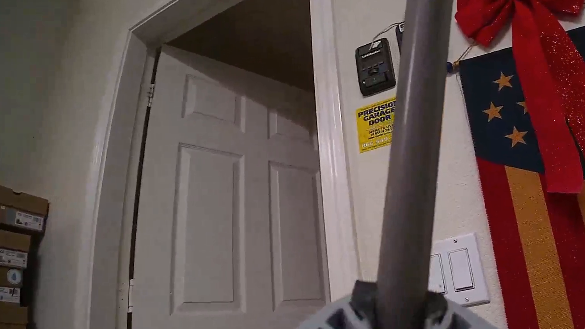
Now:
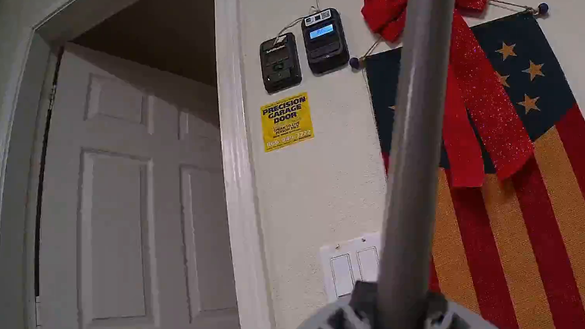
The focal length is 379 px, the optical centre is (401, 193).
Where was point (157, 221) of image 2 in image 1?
[248, 214]
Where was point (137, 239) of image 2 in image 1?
[229, 229]
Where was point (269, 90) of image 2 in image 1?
[364, 93]
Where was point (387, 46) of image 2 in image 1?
[481, 51]
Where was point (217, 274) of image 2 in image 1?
[301, 267]
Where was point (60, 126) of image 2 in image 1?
[159, 121]
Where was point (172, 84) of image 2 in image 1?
[263, 85]
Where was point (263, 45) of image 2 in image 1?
[358, 50]
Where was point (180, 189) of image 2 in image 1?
[270, 185]
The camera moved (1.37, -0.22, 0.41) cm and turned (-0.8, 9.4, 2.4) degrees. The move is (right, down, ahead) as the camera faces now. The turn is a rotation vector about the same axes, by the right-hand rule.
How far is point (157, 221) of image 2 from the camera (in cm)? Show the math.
Same point in image 1: (248, 214)
Lens distortion: too large to triangulate
Depth by eye ≈ 25.1 cm
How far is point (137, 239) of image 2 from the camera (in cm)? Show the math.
Same point in image 1: (229, 229)
Lens distortion: too large to triangulate
Depth by eye ≈ 23.5 cm
